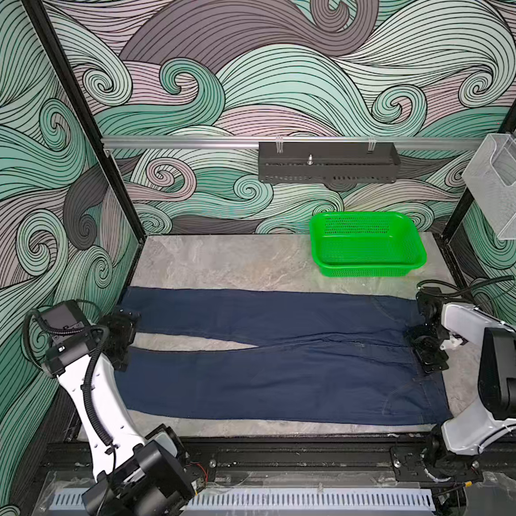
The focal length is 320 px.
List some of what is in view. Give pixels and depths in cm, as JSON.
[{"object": "green plastic laundry basket", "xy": [343, 244], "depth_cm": 122.0}]
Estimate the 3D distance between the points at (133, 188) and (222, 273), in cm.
42.9
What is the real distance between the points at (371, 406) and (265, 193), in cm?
75.8
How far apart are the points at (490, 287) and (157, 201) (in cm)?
117.9
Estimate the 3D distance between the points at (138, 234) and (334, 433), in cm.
98.6
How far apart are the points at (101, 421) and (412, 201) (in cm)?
114.9
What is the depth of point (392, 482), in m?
0.72
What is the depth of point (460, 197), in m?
1.16
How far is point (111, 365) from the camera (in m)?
0.52
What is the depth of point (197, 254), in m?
1.19
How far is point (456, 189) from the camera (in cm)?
115.0
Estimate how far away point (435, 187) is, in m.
1.14
